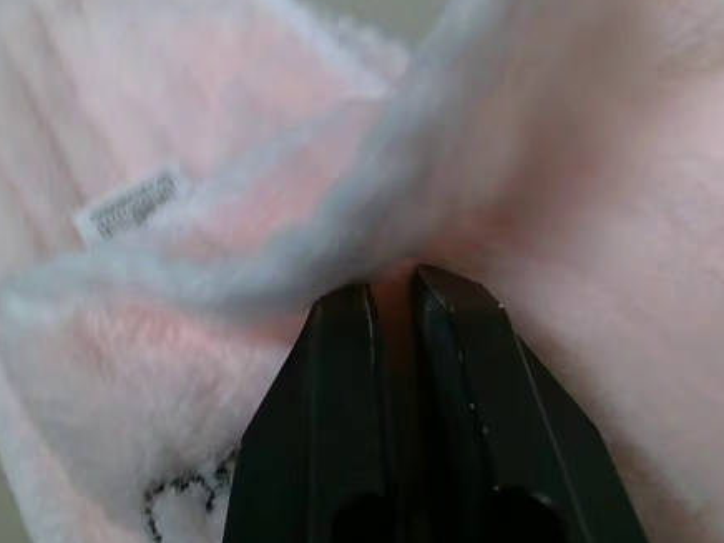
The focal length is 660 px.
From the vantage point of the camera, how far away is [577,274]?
0.093m

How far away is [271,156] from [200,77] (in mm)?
44

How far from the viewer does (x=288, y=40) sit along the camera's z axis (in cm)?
15.0

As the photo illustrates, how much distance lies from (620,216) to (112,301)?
0.247 feet

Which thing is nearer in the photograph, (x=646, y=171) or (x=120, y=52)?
(x=646, y=171)

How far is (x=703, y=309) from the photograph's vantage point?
0.089 meters

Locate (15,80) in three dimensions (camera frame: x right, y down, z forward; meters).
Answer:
(-0.082, -0.045, 0.149)

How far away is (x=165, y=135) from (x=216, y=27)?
0.039 meters

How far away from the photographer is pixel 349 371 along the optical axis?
2.71 inches

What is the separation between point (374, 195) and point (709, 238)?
48mm

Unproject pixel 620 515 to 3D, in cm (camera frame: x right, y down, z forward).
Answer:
(2.3, 2.2, 6.1)

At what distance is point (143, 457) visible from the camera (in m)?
0.087

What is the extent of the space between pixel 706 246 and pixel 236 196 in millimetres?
71

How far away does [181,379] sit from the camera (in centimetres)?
8.9

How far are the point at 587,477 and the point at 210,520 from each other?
0.047 metres

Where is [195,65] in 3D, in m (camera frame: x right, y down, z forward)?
(-0.039, -0.048, 0.149)

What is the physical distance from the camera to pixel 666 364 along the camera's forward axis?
8.6 centimetres

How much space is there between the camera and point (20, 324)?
9.7 centimetres

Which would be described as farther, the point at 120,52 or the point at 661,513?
the point at 120,52

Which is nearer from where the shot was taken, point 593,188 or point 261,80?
point 593,188

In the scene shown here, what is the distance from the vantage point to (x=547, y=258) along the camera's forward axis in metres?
0.095
